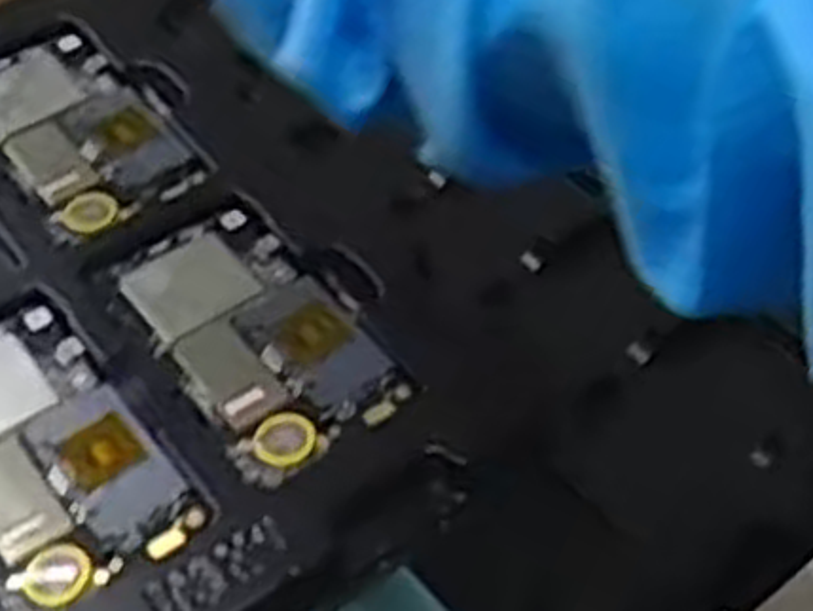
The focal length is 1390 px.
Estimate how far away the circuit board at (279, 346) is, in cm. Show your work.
Opposite edges: (160, 240), (321, 457)
Actual size ≈ 9.8 cm
Size in the image = √((321 − 160)² + (457 − 240)²) = 270 px
Distance from the camera = focal length × actual size / size in the image = 1390 × 9.8 / 270 = 50.5 cm
